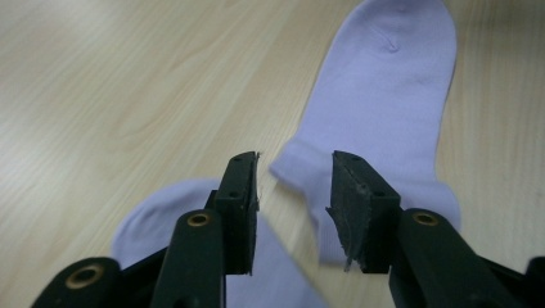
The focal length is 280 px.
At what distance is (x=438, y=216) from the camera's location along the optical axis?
0.069 m

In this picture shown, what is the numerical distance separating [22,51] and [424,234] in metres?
0.366

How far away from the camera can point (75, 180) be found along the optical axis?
0.187 meters

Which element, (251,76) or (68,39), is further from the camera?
(68,39)

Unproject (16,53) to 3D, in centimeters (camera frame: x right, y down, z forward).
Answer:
(-25.0, -9.9, 27.0)

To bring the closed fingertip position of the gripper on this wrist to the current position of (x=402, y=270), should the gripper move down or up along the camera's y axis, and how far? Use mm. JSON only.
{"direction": "down", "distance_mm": 21}

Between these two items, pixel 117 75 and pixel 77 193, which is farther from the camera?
pixel 117 75

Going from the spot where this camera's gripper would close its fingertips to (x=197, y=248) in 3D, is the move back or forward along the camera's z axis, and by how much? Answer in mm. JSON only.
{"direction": "back", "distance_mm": 53}

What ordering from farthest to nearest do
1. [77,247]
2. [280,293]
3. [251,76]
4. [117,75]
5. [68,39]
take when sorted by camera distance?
[68,39] → [117,75] → [251,76] → [77,247] → [280,293]

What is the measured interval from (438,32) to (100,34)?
29.6cm

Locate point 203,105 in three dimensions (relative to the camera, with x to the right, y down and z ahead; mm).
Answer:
(-50, -36, 205)

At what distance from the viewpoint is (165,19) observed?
0.265 m

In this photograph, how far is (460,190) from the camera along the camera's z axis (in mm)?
150

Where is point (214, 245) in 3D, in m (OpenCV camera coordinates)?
(-0.013, 0.020, 0.061)

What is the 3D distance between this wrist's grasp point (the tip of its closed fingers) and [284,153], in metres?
0.061

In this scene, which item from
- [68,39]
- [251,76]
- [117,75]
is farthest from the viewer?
[68,39]

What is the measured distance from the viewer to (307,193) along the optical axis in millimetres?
159

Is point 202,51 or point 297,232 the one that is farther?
point 202,51

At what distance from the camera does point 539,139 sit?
0.158 meters

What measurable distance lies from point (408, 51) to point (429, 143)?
73mm

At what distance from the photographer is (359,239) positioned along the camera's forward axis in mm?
79

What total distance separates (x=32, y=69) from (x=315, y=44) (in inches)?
10.10

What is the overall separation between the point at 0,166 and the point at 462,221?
30.2 centimetres

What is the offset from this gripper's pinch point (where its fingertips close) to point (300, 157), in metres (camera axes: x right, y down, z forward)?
(0.007, -0.006, 0.056)

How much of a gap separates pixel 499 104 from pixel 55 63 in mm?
354

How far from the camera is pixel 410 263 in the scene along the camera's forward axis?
6.1 centimetres

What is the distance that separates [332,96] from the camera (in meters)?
0.190
